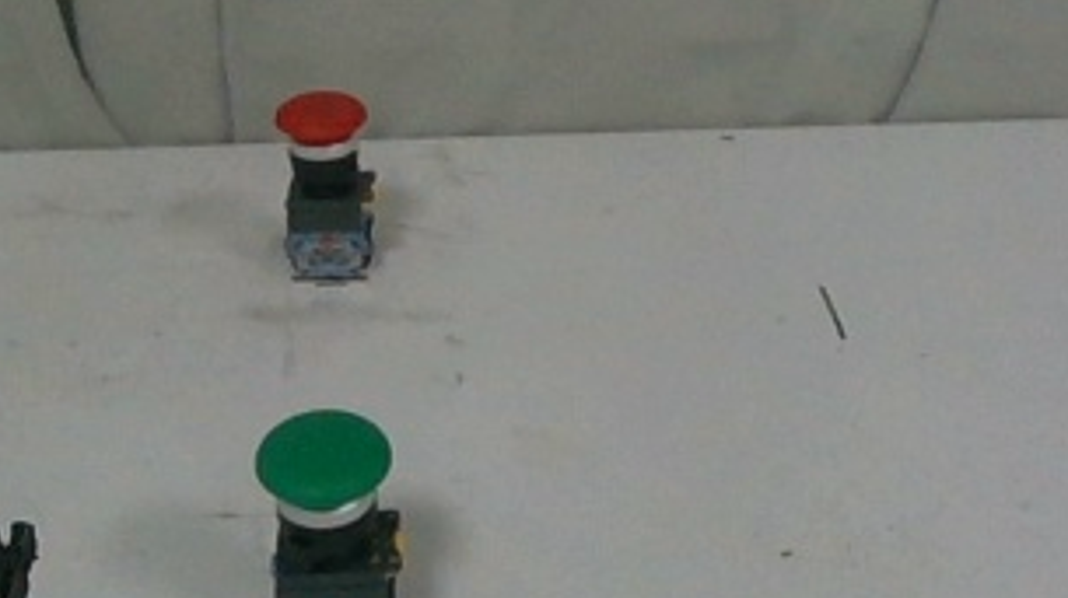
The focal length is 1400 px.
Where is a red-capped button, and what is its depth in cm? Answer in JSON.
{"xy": [320, 120], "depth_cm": 57.5}
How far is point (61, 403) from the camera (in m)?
0.539
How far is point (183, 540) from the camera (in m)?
0.472
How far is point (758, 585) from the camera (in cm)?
44.8
